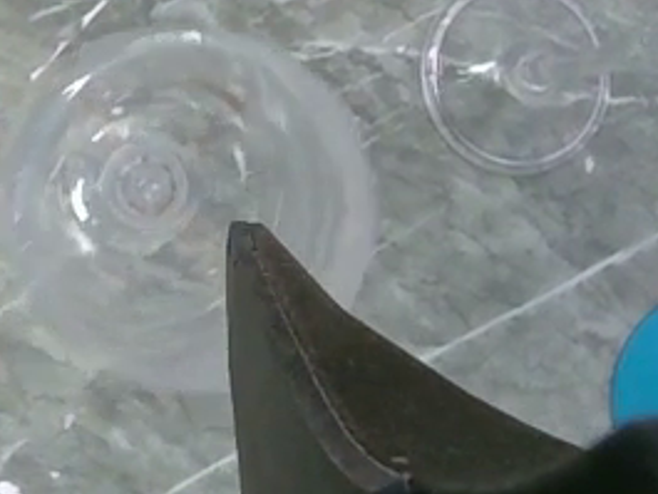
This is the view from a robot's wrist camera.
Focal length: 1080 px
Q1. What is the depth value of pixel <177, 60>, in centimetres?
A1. 34.9

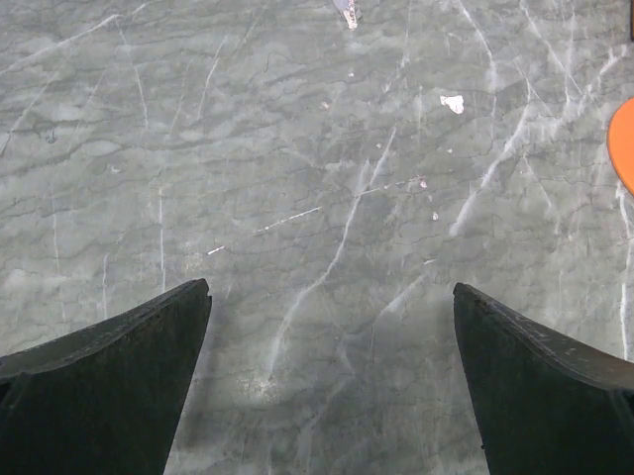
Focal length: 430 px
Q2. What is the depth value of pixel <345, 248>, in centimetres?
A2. 18.1

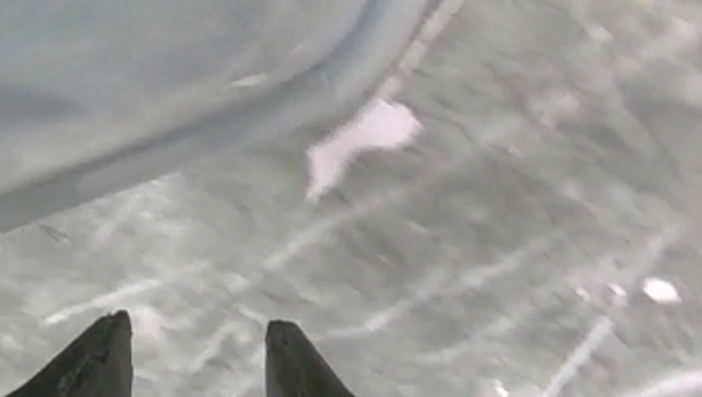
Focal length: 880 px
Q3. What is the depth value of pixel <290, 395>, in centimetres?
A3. 10.6

